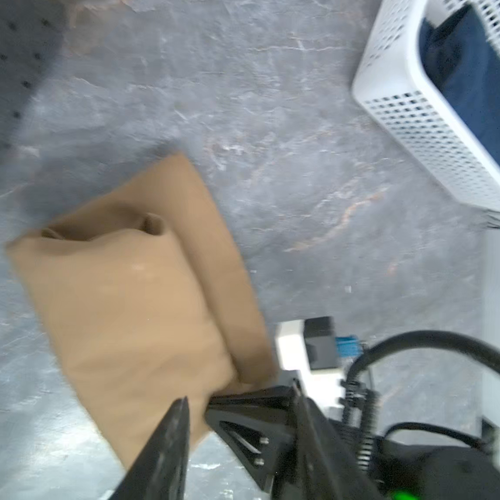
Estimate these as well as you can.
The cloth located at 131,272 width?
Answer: 6.4 inches
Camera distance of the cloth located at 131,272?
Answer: 8.3 inches
